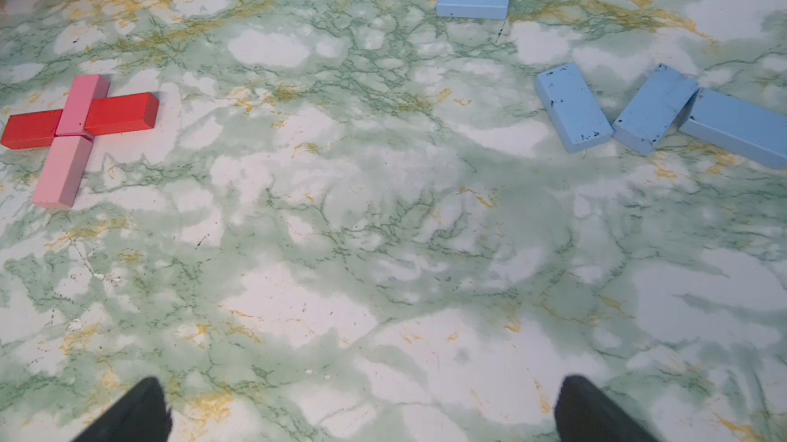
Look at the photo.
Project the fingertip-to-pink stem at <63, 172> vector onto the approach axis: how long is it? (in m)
0.249 m

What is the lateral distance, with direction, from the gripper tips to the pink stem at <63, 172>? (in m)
0.254 m to the left

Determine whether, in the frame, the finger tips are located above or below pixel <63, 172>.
below

